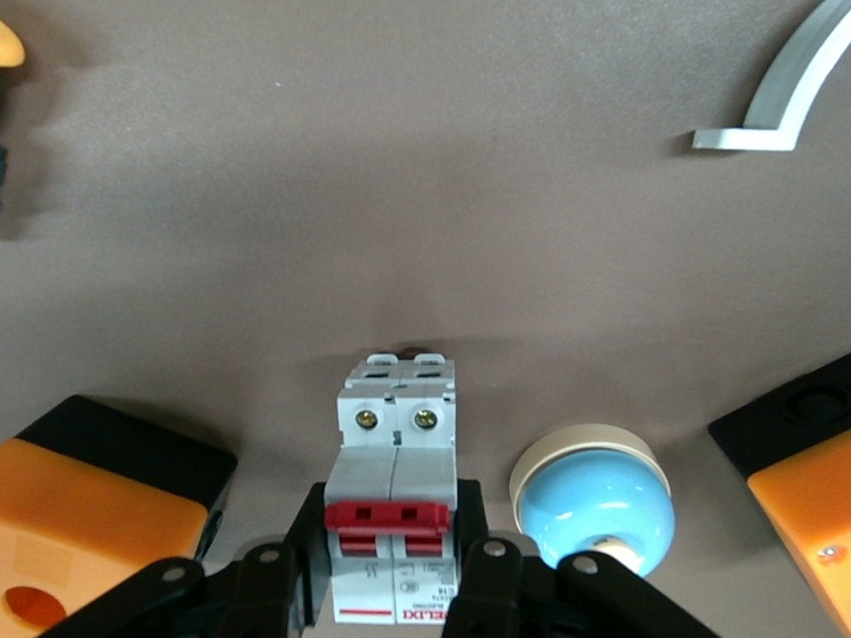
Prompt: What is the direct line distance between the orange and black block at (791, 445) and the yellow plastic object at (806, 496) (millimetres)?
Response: 22 mm

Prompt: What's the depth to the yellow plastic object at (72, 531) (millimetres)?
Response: 166 mm

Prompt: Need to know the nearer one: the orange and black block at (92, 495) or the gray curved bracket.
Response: the gray curved bracket

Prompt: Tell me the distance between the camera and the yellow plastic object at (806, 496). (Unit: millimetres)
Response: 160 mm

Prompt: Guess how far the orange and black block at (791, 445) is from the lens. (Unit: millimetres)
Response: 178 mm

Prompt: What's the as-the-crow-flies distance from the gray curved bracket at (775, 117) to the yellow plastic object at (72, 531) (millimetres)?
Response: 253 mm

